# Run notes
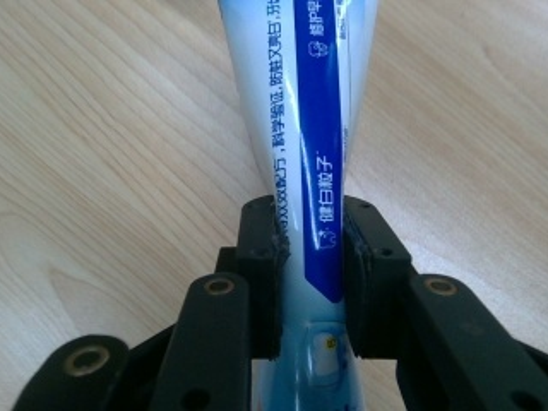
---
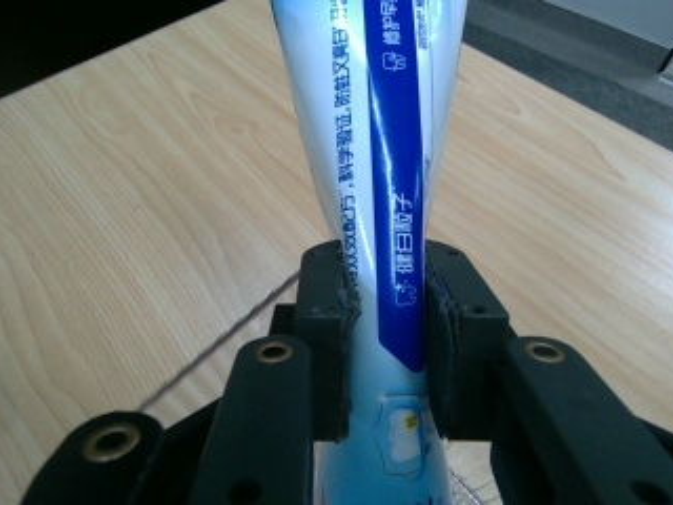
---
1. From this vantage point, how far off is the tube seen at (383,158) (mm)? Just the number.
80
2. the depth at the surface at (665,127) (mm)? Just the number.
1171
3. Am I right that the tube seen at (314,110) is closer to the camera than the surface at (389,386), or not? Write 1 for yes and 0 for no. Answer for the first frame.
1
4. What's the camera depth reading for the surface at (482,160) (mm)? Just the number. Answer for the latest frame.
305
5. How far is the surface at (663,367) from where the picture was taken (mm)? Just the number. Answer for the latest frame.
222
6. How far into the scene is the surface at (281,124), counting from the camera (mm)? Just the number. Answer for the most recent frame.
333
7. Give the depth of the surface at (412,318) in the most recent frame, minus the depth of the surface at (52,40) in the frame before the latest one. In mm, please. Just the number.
-129
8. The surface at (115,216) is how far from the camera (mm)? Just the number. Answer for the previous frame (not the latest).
185
